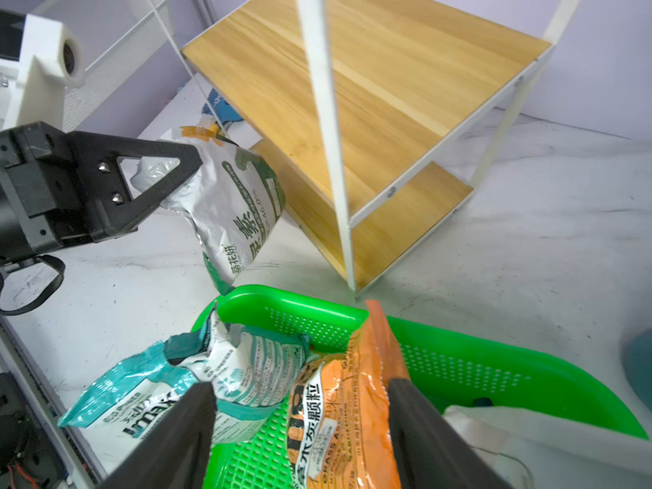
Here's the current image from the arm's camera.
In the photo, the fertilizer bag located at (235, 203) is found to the left of the gripper.
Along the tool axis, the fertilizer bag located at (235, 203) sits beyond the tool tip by 0.160 m.
